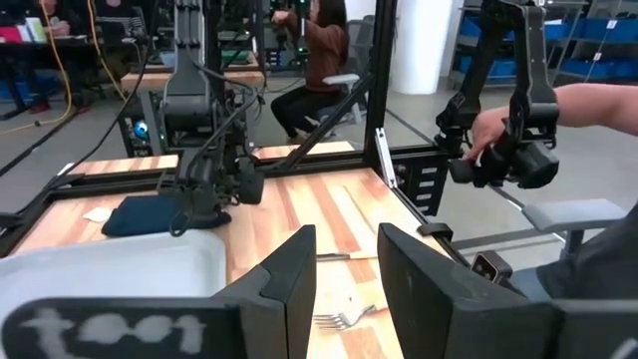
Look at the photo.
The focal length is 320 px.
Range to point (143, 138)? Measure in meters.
I'd say 2.227m.
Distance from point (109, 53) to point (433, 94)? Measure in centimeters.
Just about 416.1cm.
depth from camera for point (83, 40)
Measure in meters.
About 3.287m.
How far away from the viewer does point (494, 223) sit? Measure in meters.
Maybe 2.152m.
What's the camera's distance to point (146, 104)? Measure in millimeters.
About 1876mm.
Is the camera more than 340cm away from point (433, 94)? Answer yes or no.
Yes.
